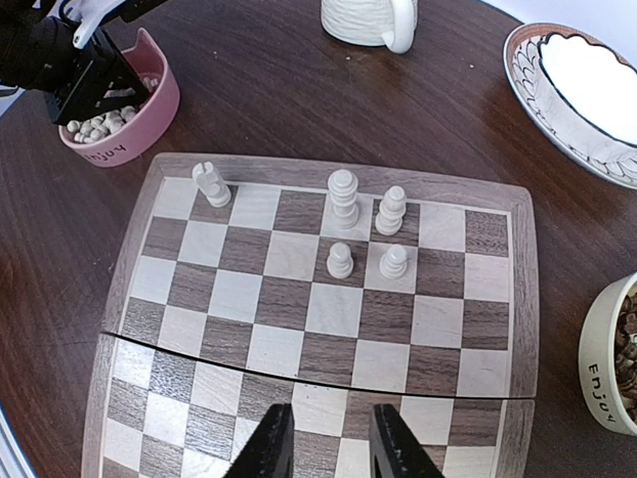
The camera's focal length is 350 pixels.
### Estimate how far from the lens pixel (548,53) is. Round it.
9 inches.

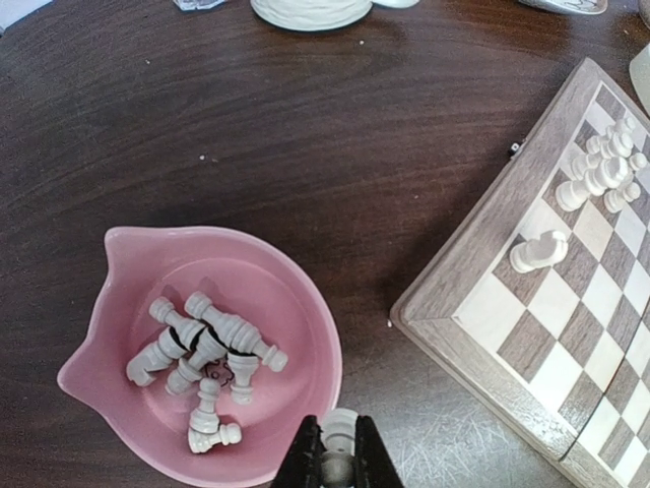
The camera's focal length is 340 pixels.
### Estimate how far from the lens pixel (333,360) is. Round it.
6 inches.

